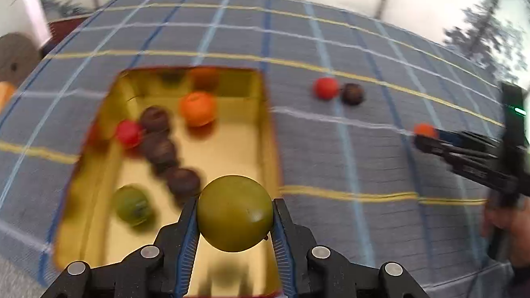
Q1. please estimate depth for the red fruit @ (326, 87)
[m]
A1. 0.314 m.

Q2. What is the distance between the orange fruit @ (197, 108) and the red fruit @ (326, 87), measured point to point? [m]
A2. 0.174 m.

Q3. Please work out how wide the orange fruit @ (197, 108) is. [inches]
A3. 1.6 in.

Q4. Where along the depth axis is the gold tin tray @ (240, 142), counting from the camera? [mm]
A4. 277 mm.

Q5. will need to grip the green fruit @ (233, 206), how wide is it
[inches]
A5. 1.3 in.

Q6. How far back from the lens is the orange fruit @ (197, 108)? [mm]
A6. 266 mm.

